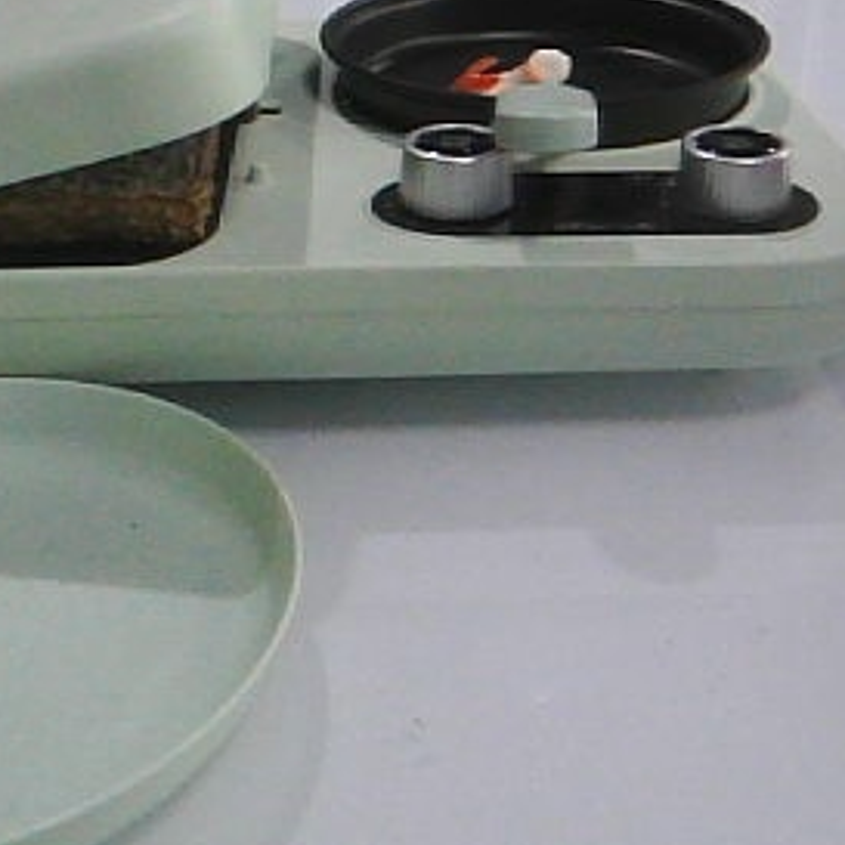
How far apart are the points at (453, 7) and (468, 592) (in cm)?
31.2
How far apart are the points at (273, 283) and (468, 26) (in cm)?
24.7
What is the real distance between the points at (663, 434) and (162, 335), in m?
0.152
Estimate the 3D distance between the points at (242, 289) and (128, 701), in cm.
12.5
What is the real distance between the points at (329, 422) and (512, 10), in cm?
24.0
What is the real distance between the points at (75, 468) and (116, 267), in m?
0.058
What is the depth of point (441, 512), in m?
0.422
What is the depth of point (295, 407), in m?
0.477
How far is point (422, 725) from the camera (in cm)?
34.3
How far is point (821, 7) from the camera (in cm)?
90.1
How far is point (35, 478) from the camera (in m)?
0.425
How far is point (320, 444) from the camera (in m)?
0.457
